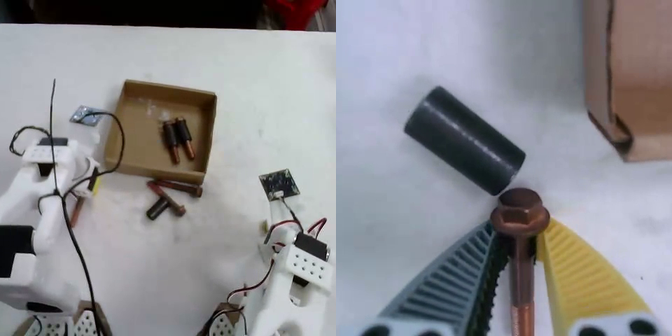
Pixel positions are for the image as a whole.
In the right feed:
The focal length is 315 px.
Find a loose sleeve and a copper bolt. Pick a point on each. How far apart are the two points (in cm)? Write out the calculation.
Loose sleeve: at (463, 140), depth ≈ 10.1 cm
Copper bolt: at (521, 263), depth ≈ 11.7 cm
Gap across the image ≈ 4.8 cm
Depth gap = 11.7 - 10.1 = 1.6 cm
Total distance = √(gap across the image² + depth gap²) = √(4.8² + 1.6²) = 5.1 cm
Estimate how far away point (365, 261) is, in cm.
14.1
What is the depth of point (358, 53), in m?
0.108
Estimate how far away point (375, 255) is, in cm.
14.0
